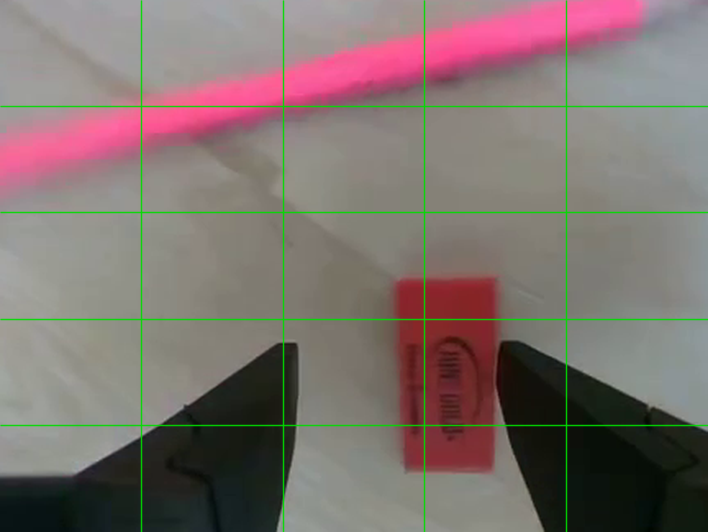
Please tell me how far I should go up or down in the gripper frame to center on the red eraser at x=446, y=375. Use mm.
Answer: down: 3 millimetres
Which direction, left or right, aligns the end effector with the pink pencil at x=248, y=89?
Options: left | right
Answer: left
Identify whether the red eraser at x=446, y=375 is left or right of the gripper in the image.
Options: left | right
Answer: right
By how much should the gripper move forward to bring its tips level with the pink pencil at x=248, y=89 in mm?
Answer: 12 millimetres
